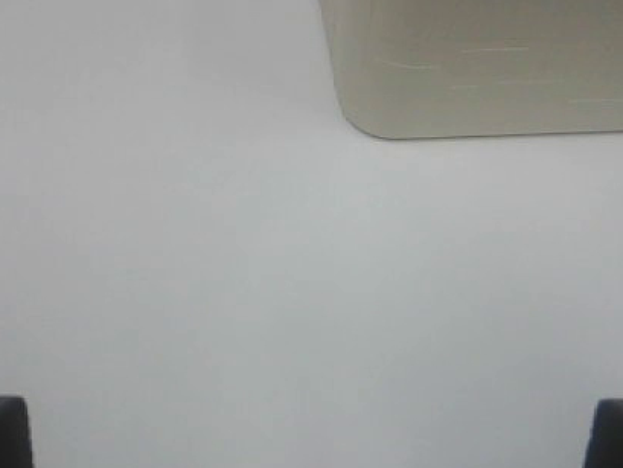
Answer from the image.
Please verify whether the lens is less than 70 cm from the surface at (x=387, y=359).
Yes
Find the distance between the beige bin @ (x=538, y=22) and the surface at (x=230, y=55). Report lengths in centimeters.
19.4 cm
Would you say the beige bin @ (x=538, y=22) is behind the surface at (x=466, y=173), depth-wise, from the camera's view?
No
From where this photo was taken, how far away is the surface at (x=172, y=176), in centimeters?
42.9 cm
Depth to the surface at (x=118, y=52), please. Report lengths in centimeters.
47.9 cm
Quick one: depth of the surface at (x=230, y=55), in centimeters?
48.6 cm
